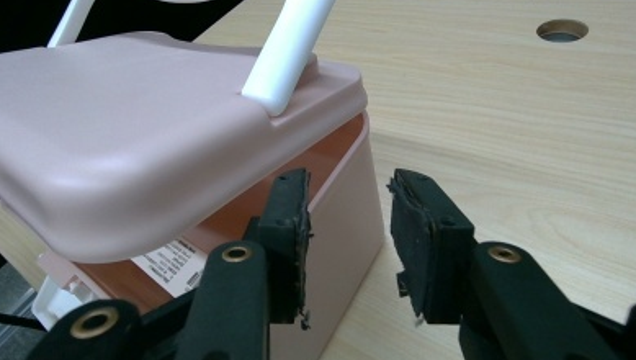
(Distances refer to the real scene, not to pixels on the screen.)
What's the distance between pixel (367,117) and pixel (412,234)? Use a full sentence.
The distance separating pixel (367,117) and pixel (412,234) is roughly 120 millimeters.

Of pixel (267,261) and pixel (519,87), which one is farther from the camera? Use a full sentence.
Comparing pixel (519,87) with pixel (267,261), the object at greater depth is pixel (519,87).

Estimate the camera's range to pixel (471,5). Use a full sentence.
The range from the camera to pixel (471,5) is 474 millimeters.

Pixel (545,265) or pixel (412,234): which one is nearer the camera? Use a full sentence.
Of pixel (545,265) and pixel (412,234), the shallower in depth is pixel (412,234).

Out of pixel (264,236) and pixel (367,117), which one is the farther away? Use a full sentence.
Comparing how far pixel (264,236) and pixel (367,117) are from the camera, the farther is pixel (367,117).

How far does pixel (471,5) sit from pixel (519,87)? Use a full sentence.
The Euclidean distance from pixel (519,87) to pixel (471,5) measures 185 millimeters.

